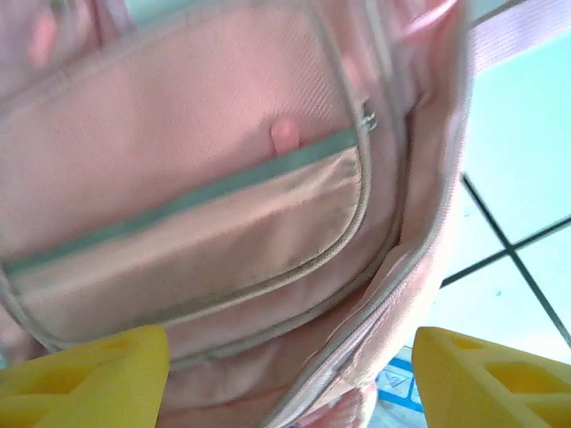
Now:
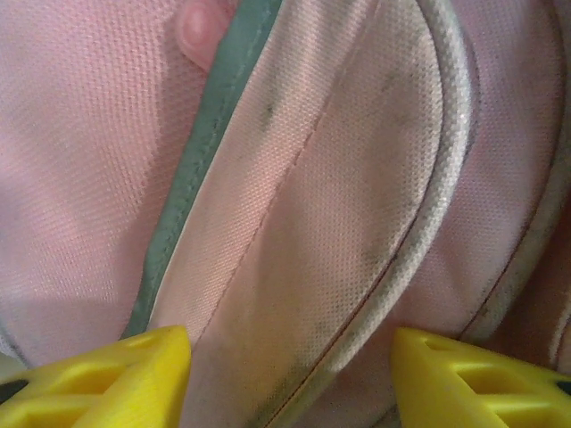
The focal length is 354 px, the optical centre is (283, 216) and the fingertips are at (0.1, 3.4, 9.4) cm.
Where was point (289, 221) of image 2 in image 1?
[260, 235]
